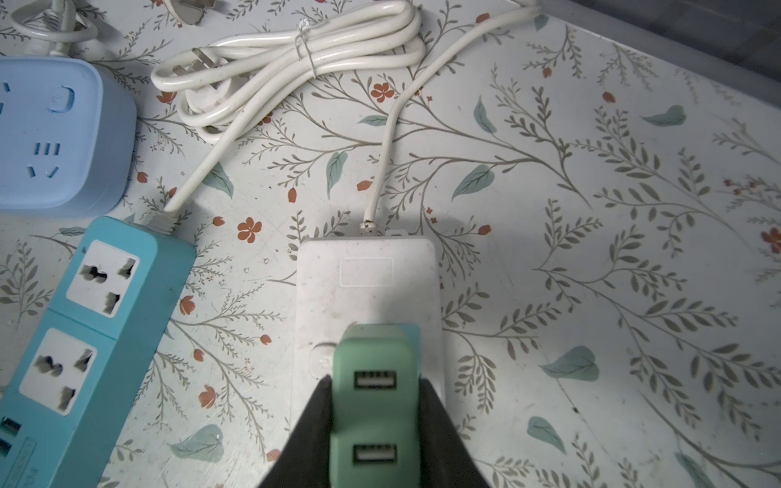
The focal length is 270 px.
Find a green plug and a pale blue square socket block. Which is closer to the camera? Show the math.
Green plug: at (375, 443), depth: about 7.7 cm
Pale blue square socket block: at (66, 109), depth: about 17.7 cm
Compare the depths: 7.7 < 17.7
Closer to the camera: green plug
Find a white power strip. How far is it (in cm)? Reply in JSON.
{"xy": [367, 280], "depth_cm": 14.6}
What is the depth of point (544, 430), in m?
0.15
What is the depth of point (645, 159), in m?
0.18
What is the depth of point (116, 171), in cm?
19.0
